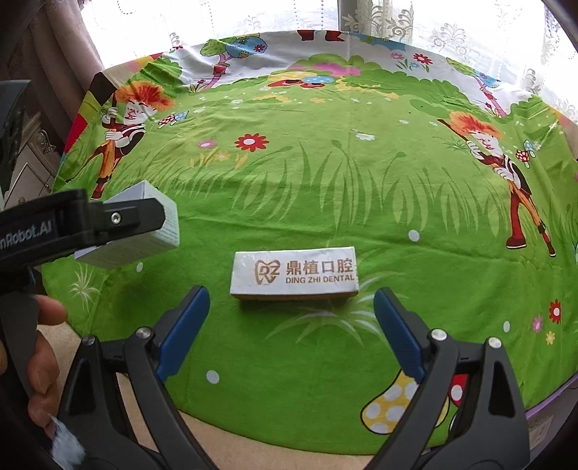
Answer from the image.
Query: Estimate depth: the spot at (253, 114).
[A] 1.077 m
[B] 0.269 m
[C] 0.538 m
Result: B
Query: Could you estimate how far the spot at (434, 142) is from the camera?
[A] 0.412 m
[B] 0.215 m
Result: B
Query: Need depth of the spot at (182, 215) from the camera.
[A] 0.101 m
[B] 0.185 m
Result: B
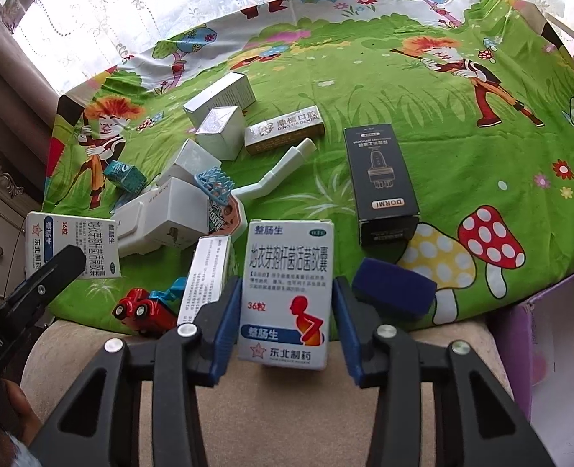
Query: Estimate depth: the spot at (312, 344).
[A] 0.099 m
[B] 0.633 m
[C] 0.341 m
[D] 0.183 m
Result: A
Query: Could you estimate how far the spot at (383, 300) is from the camera?
[A] 0.134 m
[B] 0.074 m
Result: A
Query: Need depth of the spot at (147, 65) from the camera.
[A] 0.437 m
[B] 0.251 m
[C] 0.144 m
[D] 0.083 m
Result: A
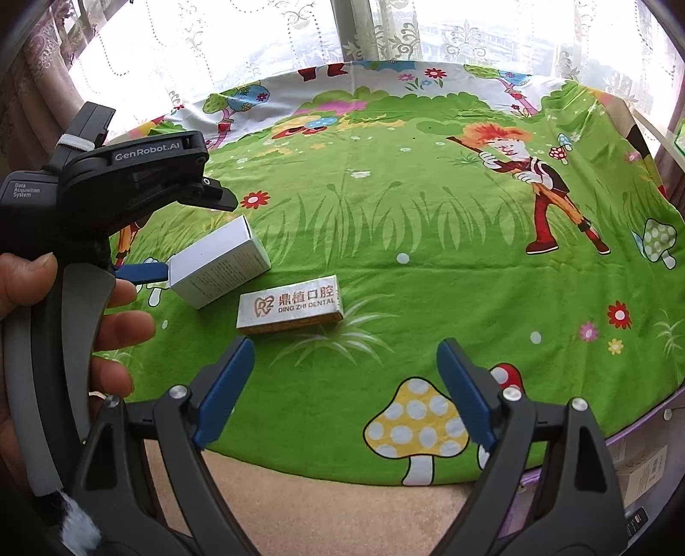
Query: Estimate depth: the spot at (227, 256).
[A] 0.088 m
[B] 0.422 m
[C] 0.193 m
[D] 0.924 m
Result: C
Query: Could you estimate how far the spot at (159, 317) is from the camera?
[A] 0.214 m
[B] 0.440 m
Result: A
Query: Need depth of the spot at (230, 164) from the camera.
[A] 0.169 m
[B] 0.796 m
[C] 0.367 m
Result: C
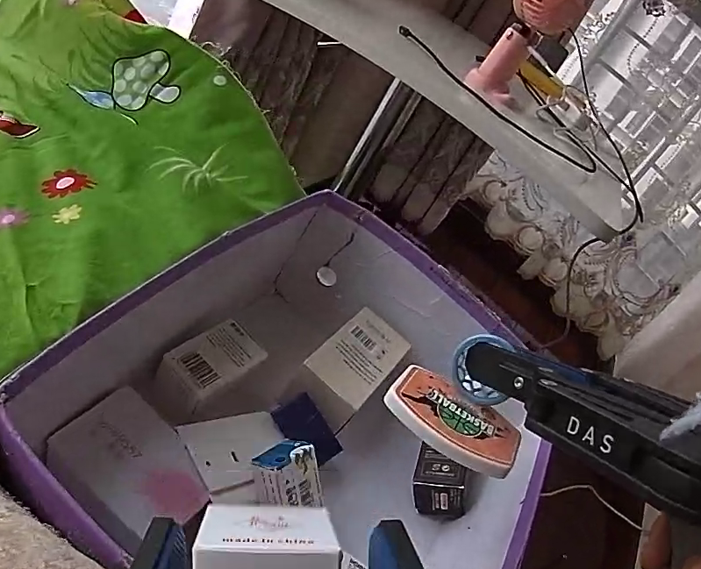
Query: Estimate depth: the spot at (127, 278).
[A] 0.175 m
[B] 0.271 m
Result: B
Query: Could you estimate how far the spot at (327, 366) is from the camera?
[A] 0.685 m
[B] 0.375 m
[C] 1.249 m
[D] 0.206 m
Result: B
Query: Need depth of the spot at (569, 134) from the camera.
[A] 0.695 m
[B] 0.377 m
[C] 0.111 m
[D] 0.205 m
Result: A
